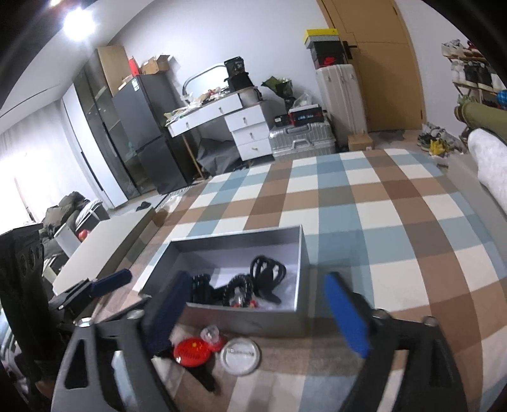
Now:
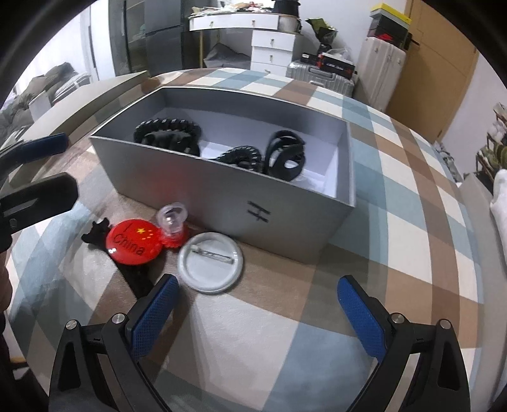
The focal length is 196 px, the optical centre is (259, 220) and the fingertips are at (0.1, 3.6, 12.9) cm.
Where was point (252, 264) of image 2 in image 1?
[266, 349]
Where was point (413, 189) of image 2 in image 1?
[396, 223]
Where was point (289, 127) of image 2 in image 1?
[265, 245]
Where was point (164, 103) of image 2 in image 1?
[177, 250]
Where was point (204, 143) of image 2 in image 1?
[217, 270]
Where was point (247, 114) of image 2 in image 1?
[235, 246]
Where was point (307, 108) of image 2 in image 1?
[270, 230]
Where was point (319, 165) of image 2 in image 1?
[293, 260]
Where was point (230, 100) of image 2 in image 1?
[220, 241]
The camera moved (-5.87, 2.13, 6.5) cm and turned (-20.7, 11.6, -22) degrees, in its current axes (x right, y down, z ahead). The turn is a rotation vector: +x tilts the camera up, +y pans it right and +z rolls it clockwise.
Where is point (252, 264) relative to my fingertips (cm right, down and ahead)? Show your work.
In image 1: (266, 349)
Lens distortion: too large to triangulate
Depth ≈ 12.8 cm
Right of the camera = (x - centre x) * depth / focal length = (252 - 259) * 12.8 / 196 = -0.5 cm
Down from the camera = (y - centre y) * depth / focal length = (264 - 220) * 12.8 / 196 = 2.9 cm
Offset = (right, down, depth) - fingertips = (-0.5, 2.9, 12.8) - (0.1, 3.6, 12.9) = (-0.6, -0.7, -0.1) cm
Between the fingers? yes
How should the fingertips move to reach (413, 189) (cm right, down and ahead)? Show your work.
In image 1: (396, 223)
Lens distortion: too large to triangulate
Depth ≈ 20.0 cm
Right of the camera ≈ 20.8 cm
Down from the camera ≈ -4.1 cm
Offset = (right, down, depth) - fingertips = (20.8, -4.1, 20.0) - (0.1, 3.6, 12.9) = (20.7, -7.7, 7.1) cm
Between the fingers? no
